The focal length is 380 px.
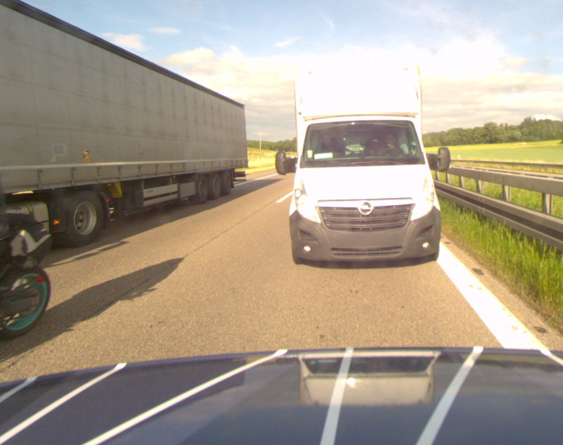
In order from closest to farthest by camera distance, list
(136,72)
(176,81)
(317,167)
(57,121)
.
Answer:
(317,167), (57,121), (136,72), (176,81)

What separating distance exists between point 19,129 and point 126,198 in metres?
3.89

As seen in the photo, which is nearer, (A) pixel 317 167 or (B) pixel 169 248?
(A) pixel 317 167

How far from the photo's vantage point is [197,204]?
1303cm

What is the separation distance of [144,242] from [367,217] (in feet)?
17.8

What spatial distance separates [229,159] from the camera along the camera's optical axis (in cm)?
1572

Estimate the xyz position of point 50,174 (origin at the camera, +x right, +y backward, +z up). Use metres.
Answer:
(-3.61, -6.87, 0.83)

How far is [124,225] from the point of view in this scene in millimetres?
9617

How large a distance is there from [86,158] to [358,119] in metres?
5.11

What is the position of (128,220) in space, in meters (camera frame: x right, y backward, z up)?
(-4.06, -11.57, 0.14)

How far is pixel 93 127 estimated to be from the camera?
7748 millimetres

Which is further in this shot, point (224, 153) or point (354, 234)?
point (224, 153)

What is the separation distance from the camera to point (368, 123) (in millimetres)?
5483

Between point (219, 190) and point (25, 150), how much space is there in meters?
8.66

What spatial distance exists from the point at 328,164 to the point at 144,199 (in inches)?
225

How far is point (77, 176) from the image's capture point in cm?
742

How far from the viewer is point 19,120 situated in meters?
6.18

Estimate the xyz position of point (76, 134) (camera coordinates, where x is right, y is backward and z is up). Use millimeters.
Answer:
(-3534, -7342, 1605)

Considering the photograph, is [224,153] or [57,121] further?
[224,153]

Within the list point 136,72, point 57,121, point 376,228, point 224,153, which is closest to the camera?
point 376,228

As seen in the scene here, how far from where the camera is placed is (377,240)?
473 cm

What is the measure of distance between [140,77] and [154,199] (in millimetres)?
2985

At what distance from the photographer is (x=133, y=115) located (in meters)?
9.07
